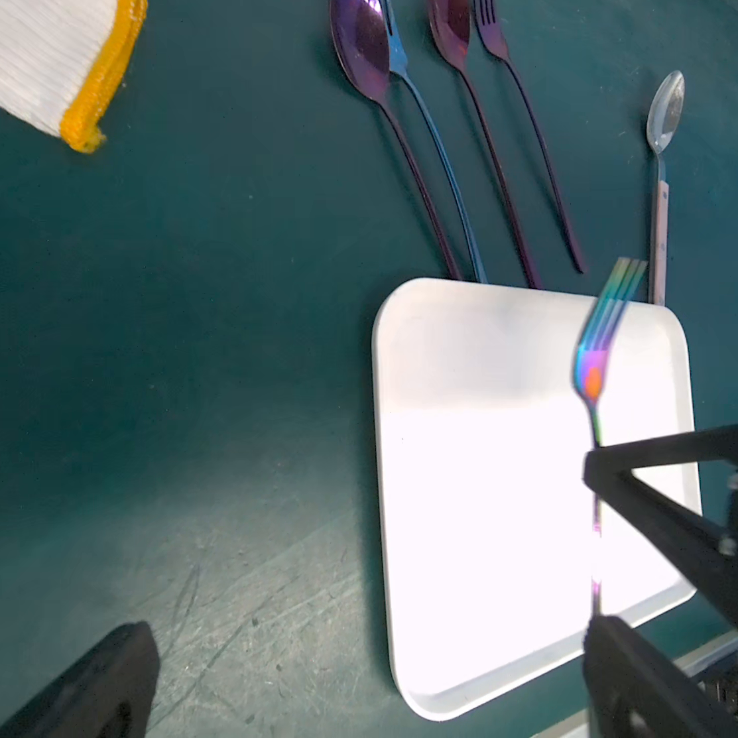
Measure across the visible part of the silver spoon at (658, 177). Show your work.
Actual size ≈ 16.5 cm
Edges: (649, 272), (668, 75)
Size in pixels = sqrt((668 - 649)^2 + (272 - 75)^2) = 198 px
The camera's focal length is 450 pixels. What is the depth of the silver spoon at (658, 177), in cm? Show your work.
Distance = focal length * actual size / size in pixels = 450 * 16.5 / 198 = 37.5 cm
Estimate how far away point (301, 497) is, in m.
0.215
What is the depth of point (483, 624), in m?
0.259
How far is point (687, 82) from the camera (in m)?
0.448
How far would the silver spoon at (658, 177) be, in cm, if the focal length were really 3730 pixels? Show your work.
Distance = focal length * actual size / size in pixels = 3730 * 16.5 / 198 = 310.8 cm
